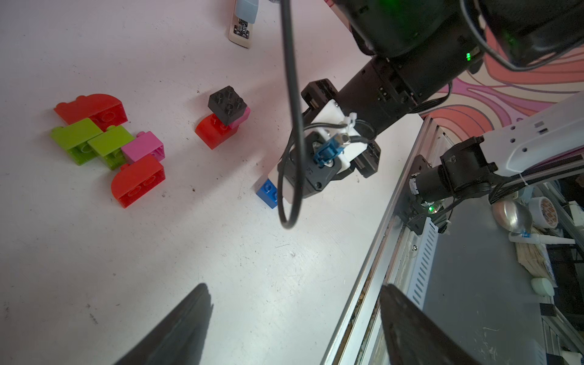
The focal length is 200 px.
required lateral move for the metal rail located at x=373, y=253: Right.
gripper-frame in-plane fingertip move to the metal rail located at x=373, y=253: 13.6 cm to the right, 16.8 cm down.
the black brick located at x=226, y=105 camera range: 23.9 cm.
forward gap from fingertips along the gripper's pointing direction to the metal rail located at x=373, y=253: 19.0 cm.
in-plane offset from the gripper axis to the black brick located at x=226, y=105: 7.7 cm to the left, 5.3 cm up.
